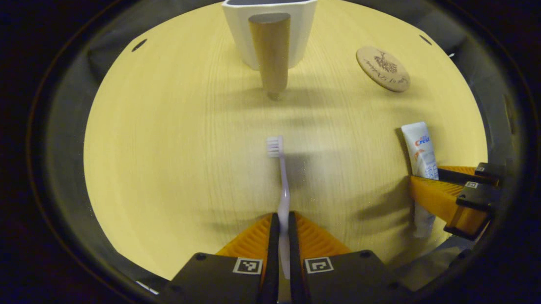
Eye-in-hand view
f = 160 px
Checking: how far is the spot at pixel x=351, y=63 from my camera right now? No need to be exact.
15 cm.
Checking: how far is the spot at pixel x=335, y=191 from my camera right now? No need to be exact.
14 cm.
Checking: how far is the spot at pixel x=392, y=57 from my camera right now? No need to be exact.
15 cm.
Checking: how far is the spot at pixel x=399, y=187 from my camera right now? No need to be exact.
13 cm.
Checking: how far is the spot at pixel x=405, y=201 from my camera right now? No need to be exact.
13 cm.
Checking: how far is the spot at pixel x=401, y=180 from my camera right now? No need to be exact.
13 cm.
